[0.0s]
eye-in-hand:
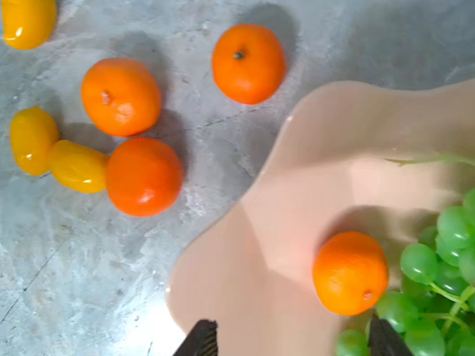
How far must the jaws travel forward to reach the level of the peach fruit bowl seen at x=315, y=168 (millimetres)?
82 millimeters
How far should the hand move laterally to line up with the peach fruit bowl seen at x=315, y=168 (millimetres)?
right: 15 millimeters
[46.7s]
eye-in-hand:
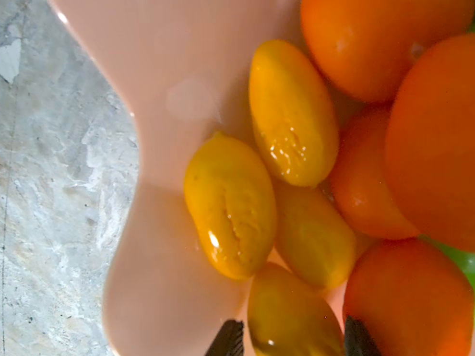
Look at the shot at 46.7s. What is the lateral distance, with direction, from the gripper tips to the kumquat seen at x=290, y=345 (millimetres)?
right: 1 millimeter
